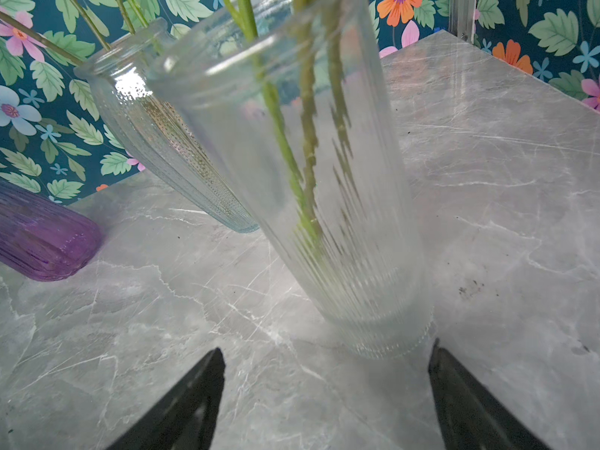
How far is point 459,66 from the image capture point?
351 millimetres

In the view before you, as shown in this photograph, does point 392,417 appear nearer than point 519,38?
Yes

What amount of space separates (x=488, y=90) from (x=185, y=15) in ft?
1.599

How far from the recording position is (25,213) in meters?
0.391

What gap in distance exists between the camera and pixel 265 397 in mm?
207

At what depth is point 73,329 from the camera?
0.357m

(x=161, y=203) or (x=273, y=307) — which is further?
(x=161, y=203)

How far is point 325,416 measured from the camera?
18.2cm

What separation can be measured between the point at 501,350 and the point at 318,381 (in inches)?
5.08

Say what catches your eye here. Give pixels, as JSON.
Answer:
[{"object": "clear ribbed glass vase", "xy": [338, 214]}]

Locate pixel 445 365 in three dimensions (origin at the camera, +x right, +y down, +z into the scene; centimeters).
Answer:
(4.8, 4.3, 8.0)

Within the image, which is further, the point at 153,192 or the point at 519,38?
the point at 153,192

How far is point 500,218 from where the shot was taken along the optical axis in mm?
205

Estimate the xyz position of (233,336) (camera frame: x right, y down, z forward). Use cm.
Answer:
(-6.2, 9.9, 25.1)

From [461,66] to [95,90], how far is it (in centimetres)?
43.7

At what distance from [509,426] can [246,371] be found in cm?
20.6

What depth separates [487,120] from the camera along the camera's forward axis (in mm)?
271

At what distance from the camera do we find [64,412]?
11.25 inches
